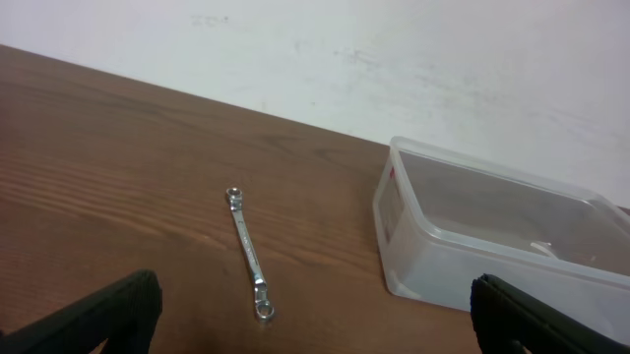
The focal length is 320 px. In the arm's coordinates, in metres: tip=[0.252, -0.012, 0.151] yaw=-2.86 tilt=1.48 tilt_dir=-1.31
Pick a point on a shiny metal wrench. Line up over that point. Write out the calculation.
Shiny metal wrench: pixel (263, 306)
Spot straight below the gripper: below the picture
Gap right in the picture ~ -0.001 m
Gap up in the picture ~ 0.108 m
Picture right, in the arm's axes = (cos(yaw), sin(yaw)) = (cos(-2.86), sin(-2.86)) = (-0.961, -0.278)
Picture up, in the arm's axes = (-sin(yaw), cos(yaw)) = (0.278, -0.961)
Move = gap right * picture right + gap up * picture up = -0.001 * (-0.961, -0.278) + 0.108 * (0.278, -0.961) = (0.031, -0.104) m
New position = tip + move = (0.252, -0.012) + (0.031, -0.104) = (0.283, -0.116) m
Distance to move = sqrt(0.031**2 + (-0.104)**2) = 0.109 m
Lined up already (within 0.02 m)? 0.109 >= 0.02, so no
